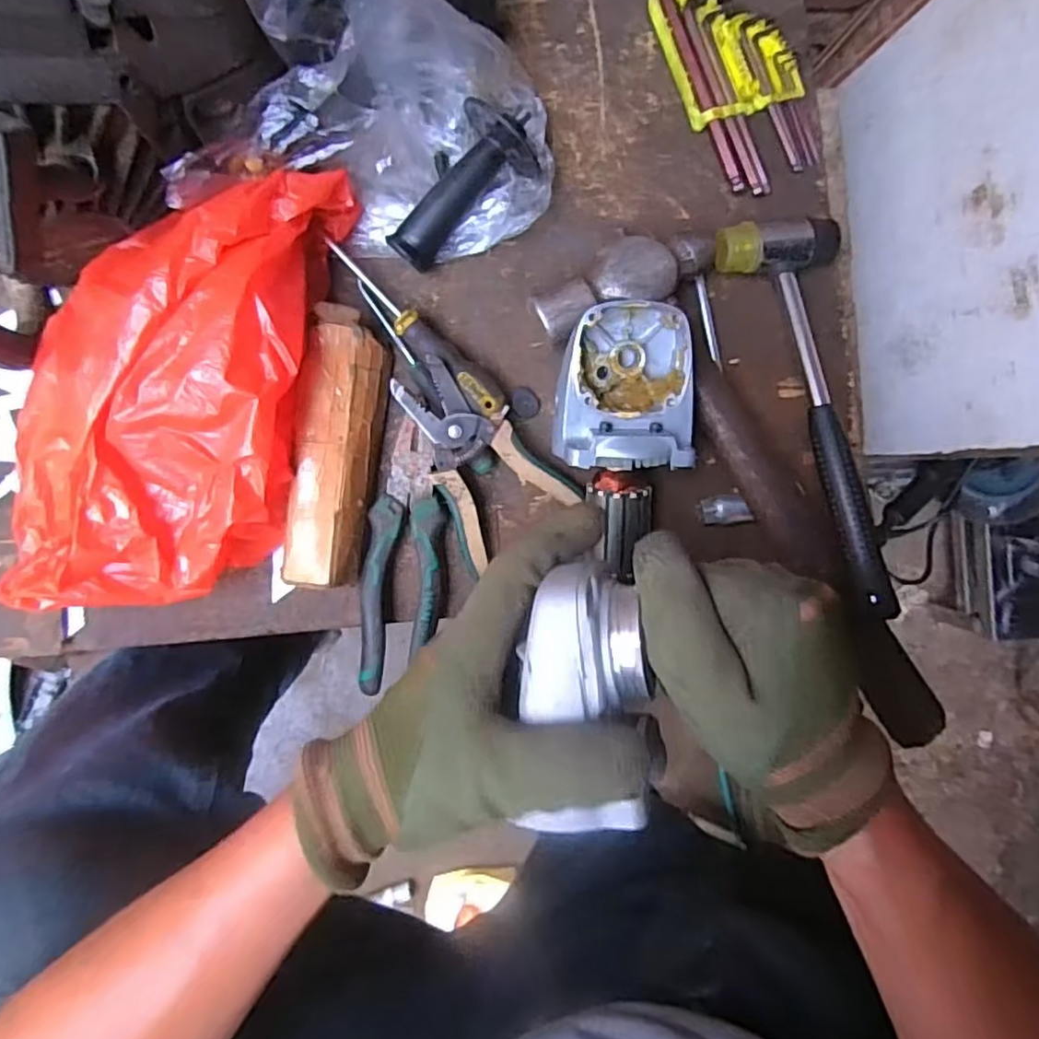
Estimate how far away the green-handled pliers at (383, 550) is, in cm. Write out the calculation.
Opposite edges: (393, 445), (381, 689)
Physical size across the line of sight ~ 16.3 cm
Size in pixels = sqrt((393 - 381)**2 + (689 - 445)**2) = 244 px
Focal length ~ 640 px
Distance = focal length * physical size / size in pixels = 640 * 16.3 / 244 = 42.8 cm
